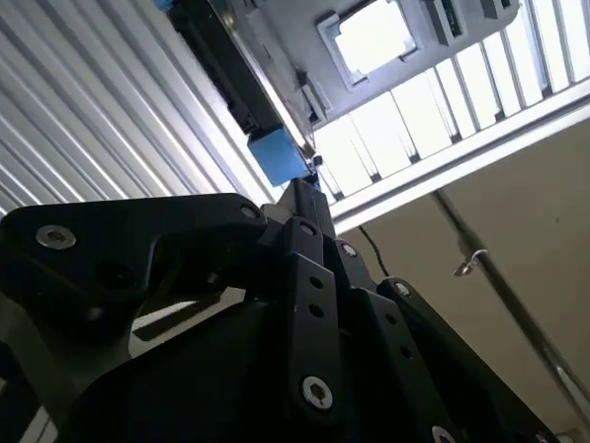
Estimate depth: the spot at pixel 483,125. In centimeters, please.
34cm
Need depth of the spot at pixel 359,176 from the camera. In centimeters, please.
37cm
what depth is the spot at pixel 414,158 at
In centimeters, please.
36cm
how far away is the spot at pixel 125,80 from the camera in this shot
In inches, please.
13in
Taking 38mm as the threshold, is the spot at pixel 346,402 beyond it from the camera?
Yes
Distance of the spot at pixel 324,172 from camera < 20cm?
No
